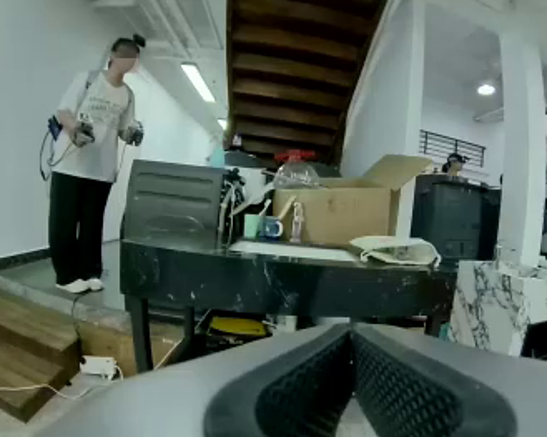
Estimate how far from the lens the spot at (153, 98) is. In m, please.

3.251 m

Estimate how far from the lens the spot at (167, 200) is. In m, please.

1.306 m

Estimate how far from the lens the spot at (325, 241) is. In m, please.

1.164 m

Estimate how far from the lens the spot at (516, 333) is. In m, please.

0.686 m

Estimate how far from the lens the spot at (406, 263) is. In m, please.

0.733 m

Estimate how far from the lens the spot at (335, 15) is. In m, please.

1.695 m

